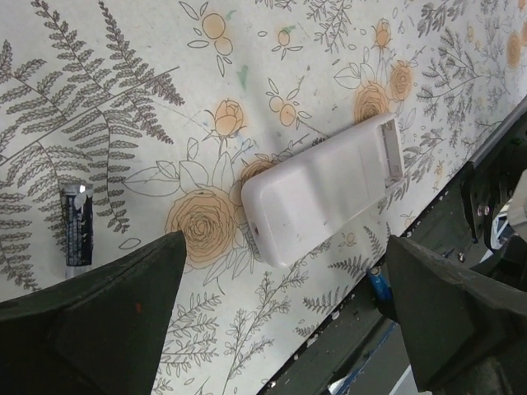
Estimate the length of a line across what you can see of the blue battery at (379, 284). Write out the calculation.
True size ≈ 2.9 cm
Opposite edges: (372, 268), (387, 301)
Size in the image = sqrt((387 - 372)^2 + (301 - 268)^2) = 36 px
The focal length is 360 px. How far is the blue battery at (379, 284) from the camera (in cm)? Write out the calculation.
Distance = focal length * true size / size in the image = 360 * 2.9 / 36 = 29.0 cm
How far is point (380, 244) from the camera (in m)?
0.281
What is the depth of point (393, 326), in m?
0.303
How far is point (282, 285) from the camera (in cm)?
22.2
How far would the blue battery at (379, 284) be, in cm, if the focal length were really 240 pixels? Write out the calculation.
Distance = focal length * true size / size in the image = 240 * 2.9 / 36 = 19.3 cm
